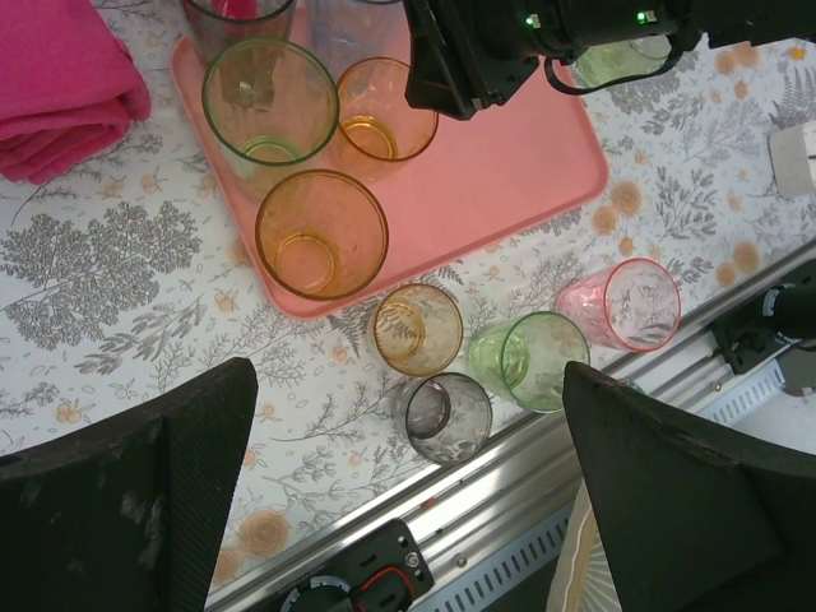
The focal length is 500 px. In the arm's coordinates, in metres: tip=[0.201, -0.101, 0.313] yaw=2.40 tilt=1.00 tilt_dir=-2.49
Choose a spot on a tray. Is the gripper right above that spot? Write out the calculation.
Tray: at (510, 166)
Where the gripper would land: (315, 364)
Offset right in the picture ≈ 0.191 m
Offset up in the picture ≈ 0.203 m
Picture right, in the arm's axes = (cos(yaw), sin(yaw)) = (cos(2.40), sin(2.40)) = (-0.737, 0.675)
Picture up, in the arm's axes = (-sin(yaw), cos(yaw)) = (-0.675, -0.737)
Move = offset right · picture right + offset up · picture up = 0.191 · (-0.737, 0.675) + 0.203 · (-0.675, -0.737) = (-0.278, -0.021) m
Goal = tip + move = (0.201, -0.101) + (-0.278, -0.021) = (-0.077, -0.122) m
Distance to move = √((-0.278)² + (-0.021)²) = 0.279 m
Lined up (within 0.02 m)? 0.279 ≥ 0.02, so no
